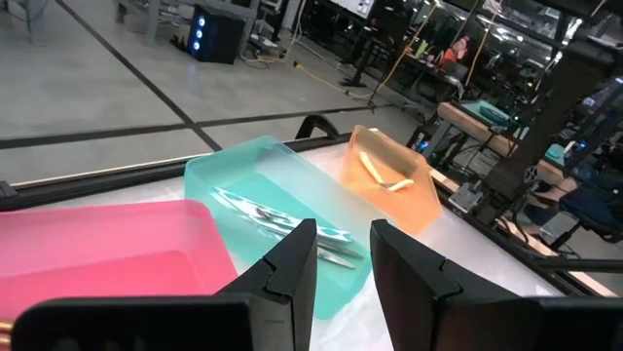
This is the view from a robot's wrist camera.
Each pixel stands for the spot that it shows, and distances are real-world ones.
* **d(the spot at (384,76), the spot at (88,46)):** 3.63 m
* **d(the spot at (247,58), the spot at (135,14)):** 1.22 m
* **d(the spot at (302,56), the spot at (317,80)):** 0.98 m
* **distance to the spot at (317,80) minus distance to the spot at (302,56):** -0.72 m
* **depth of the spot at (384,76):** 4.71 m
